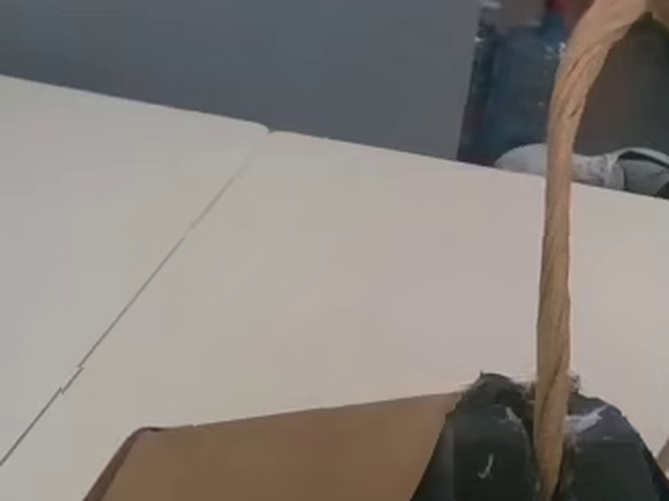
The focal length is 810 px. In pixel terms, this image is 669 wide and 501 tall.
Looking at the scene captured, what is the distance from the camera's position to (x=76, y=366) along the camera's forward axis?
15.98 inches

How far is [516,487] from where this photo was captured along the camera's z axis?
0.218ft

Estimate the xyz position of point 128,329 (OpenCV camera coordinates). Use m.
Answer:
(-0.104, 0.042, 0.432)

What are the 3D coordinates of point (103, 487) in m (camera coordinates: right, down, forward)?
(-0.054, 0.056, 0.195)

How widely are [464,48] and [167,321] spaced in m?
0.427

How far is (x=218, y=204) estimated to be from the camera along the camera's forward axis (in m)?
0.547

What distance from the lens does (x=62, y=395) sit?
0.388m

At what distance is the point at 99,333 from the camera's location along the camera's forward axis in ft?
1.404

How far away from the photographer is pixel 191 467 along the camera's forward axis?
182 mm

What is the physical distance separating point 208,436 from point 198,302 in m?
0.268

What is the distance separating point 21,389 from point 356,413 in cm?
26.9

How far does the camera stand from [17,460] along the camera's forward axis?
352 millimetres

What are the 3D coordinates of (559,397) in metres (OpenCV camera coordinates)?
(0.022, 0.014, 0.076)

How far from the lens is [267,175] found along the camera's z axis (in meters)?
0.584

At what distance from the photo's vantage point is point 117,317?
44.1cm
